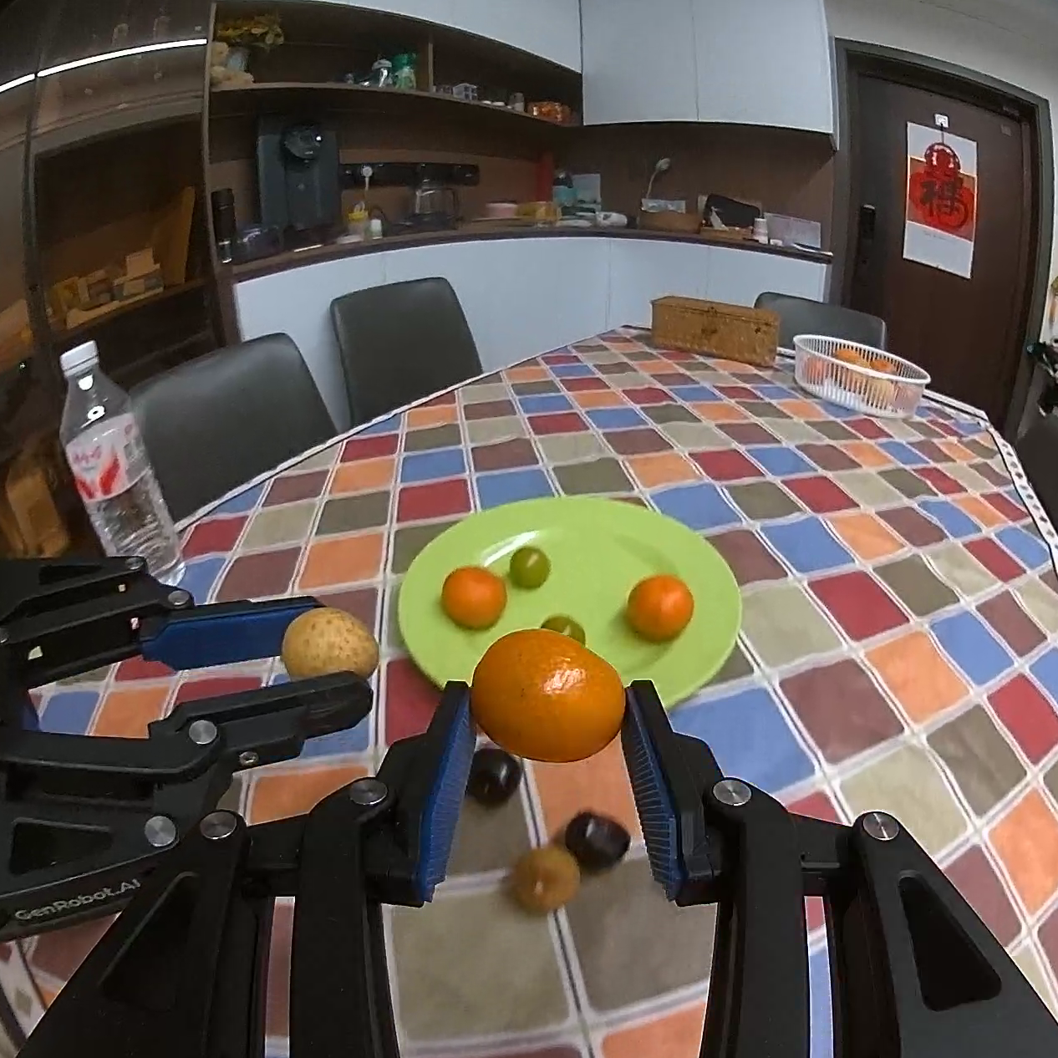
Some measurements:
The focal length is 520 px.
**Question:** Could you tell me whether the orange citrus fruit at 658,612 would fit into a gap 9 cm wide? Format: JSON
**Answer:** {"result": true}

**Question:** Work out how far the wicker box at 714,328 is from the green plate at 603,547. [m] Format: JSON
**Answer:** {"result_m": 0.714}

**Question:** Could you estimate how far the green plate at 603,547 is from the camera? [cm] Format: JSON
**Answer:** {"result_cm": 38.4}

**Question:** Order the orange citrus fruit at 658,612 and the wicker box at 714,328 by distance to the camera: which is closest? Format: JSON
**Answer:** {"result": "orange citrus fruit"}

